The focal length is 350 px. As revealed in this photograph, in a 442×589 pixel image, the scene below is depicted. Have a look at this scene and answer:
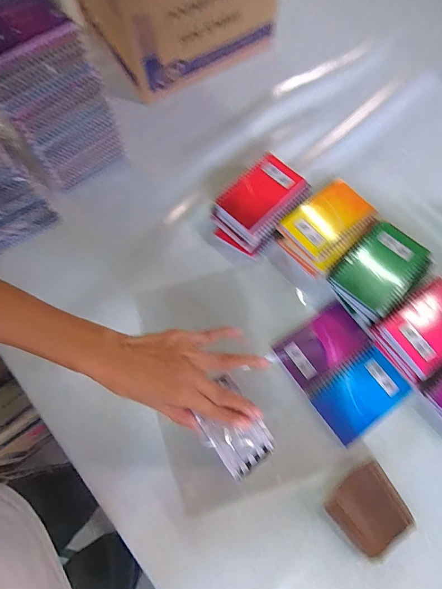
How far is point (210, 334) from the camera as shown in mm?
359

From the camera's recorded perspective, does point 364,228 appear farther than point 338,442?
Yes

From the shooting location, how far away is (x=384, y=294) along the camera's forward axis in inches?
19.28

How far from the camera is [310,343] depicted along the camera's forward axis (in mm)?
516

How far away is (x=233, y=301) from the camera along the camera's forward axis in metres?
0.553

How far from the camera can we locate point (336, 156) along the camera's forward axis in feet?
2.065

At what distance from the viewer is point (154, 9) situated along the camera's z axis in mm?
595

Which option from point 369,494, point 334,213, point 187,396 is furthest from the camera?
point 334,213

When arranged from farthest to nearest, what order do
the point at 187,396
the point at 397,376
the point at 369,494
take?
the point at 397,376 → the point at 369,494 → the point at 187,396

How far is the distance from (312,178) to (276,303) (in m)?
0.239

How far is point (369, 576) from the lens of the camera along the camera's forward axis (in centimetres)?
40.4

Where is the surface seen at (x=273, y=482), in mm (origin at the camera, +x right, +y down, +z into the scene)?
(71, 253, 450)

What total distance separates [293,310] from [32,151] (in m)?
0.454

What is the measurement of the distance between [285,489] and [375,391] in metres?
0.186

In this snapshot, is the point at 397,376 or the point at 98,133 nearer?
the point at 397,376

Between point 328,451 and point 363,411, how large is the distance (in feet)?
0.244

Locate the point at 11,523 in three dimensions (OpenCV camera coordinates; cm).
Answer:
(-25.1, 27.6, 41.5)

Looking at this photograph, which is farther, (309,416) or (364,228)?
(364,228)

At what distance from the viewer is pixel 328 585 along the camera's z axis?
405 millimetres

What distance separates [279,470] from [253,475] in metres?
0.036

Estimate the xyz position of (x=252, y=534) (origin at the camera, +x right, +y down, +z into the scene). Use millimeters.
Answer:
(41, 307, 428)

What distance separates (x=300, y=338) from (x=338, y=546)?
10.70 inches

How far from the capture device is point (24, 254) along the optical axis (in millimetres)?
589
